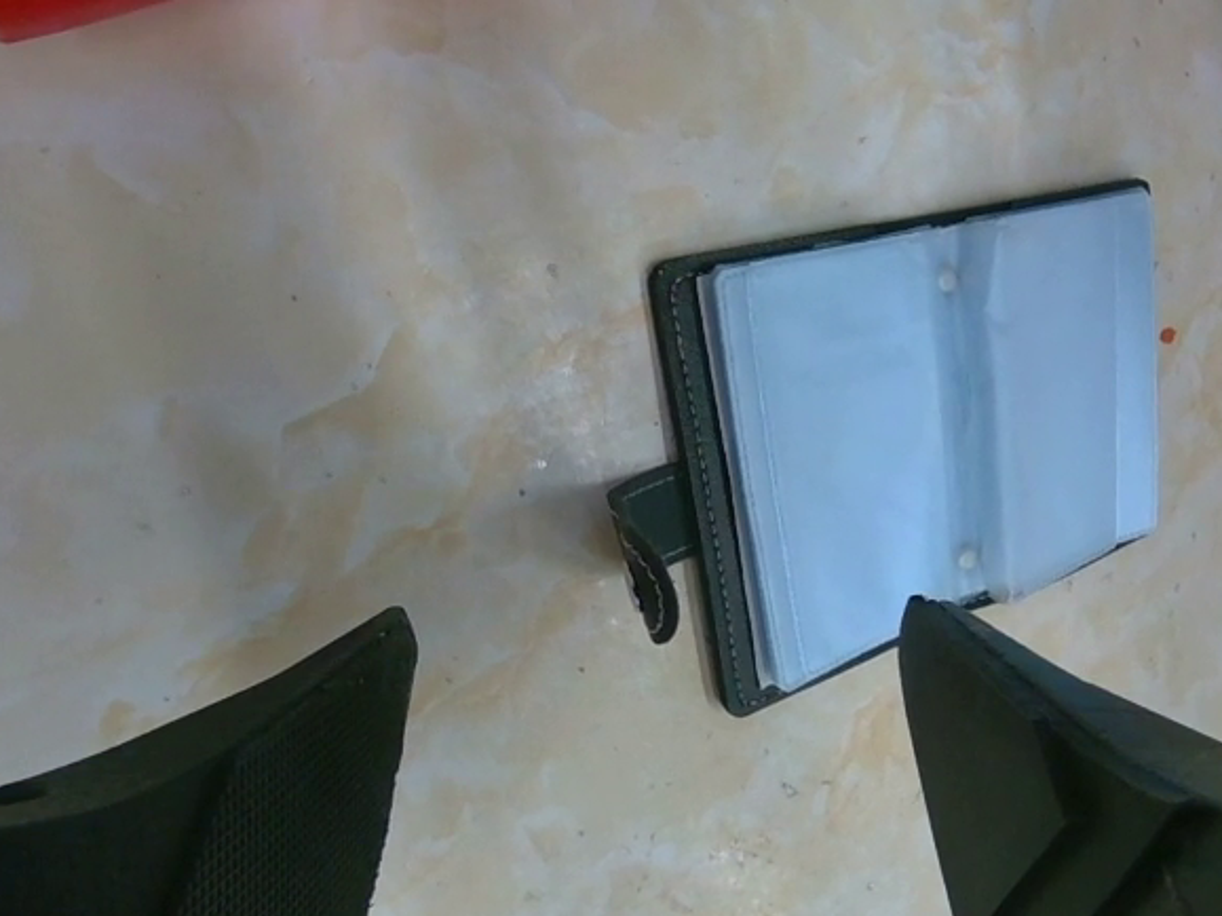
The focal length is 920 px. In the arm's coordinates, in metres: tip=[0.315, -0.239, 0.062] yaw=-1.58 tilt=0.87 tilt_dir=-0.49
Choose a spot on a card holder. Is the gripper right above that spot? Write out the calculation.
Card holder: at (883, 427)
Spot straight below the gripper: (563, 575)
Error right in the image ≈ 0.078 m
Error up in the image ≈ 0.030 m
Image right, in the arm's axes = (cos(yaw), sin(yaw)) = (cos(-1.58), sin(-1.58)) = (-0.009, -1.000)
Image up, in the arm's axes = (-sin(yaw), cos(yaw)) = (1.000, -0.009)
Move = error right × image right + error up × image up = 0.078 × (-0.009, -1.000) + 0.030 × (1.000, -0.009) = (0.029, -0.078) m
Goal = tip + move = (0.315, -0.239) + (0.029, -0.078) = (0.344, -0.317) m
Length of the move = √(0.029² + (-0.078)²) = 0.083 m
Lined up (within 0.02 m)? 0.083 ≥ 0.02, so no
